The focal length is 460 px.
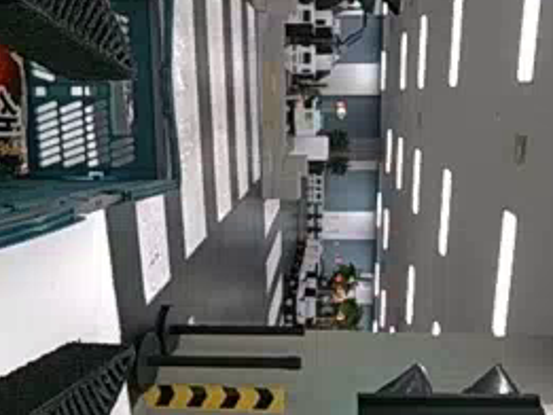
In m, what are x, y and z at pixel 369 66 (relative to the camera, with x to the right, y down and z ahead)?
(2.553, -3.836, 12.385)

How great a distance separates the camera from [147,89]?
0.465 meters

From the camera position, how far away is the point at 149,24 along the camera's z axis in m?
0.455

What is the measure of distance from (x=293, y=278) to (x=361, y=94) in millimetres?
5625

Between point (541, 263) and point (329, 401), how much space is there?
2.115 meters

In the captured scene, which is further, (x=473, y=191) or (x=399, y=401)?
(x=473, y=191)

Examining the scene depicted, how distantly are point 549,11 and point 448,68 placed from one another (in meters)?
3.088

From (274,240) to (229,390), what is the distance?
5.450 m

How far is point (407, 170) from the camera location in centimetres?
940.9

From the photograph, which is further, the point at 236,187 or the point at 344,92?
the point at 344,92

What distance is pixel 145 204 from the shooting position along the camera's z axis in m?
2.644

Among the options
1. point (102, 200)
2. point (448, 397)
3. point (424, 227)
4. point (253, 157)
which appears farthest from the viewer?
point (424, 227)

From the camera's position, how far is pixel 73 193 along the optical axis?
0.351 m

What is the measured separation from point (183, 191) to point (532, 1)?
316.2 cm

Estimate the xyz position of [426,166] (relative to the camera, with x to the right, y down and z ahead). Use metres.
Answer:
(2.570, -0.704, 7.686)

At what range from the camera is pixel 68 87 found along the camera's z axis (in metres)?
0.486

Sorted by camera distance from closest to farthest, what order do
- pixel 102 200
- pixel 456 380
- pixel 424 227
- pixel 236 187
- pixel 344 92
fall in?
pixel 102 200 < pixel 456 380 < pixel 236 187 < pixel 424 227 < pixel 344 92

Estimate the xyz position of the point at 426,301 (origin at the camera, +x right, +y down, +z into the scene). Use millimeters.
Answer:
(2464, 1542, 7344)

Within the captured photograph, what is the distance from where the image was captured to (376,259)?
42.501 feet

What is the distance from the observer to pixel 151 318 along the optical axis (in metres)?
2.746

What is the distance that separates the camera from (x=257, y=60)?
6.328m

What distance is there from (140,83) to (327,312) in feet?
34.013

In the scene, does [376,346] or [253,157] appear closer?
[376,346]
